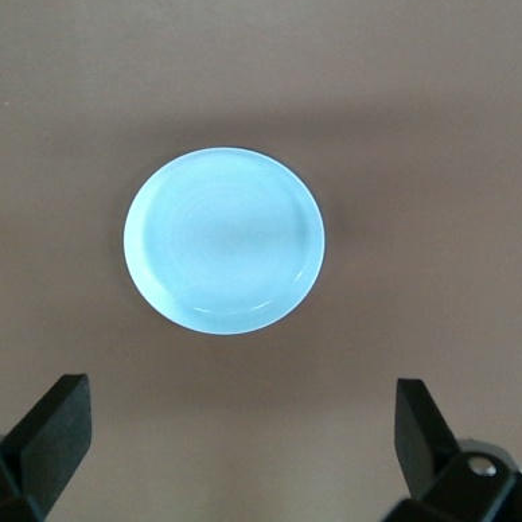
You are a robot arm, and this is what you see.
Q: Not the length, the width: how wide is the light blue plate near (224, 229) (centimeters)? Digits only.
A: 18.5
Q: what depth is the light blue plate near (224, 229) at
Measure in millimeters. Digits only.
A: 496
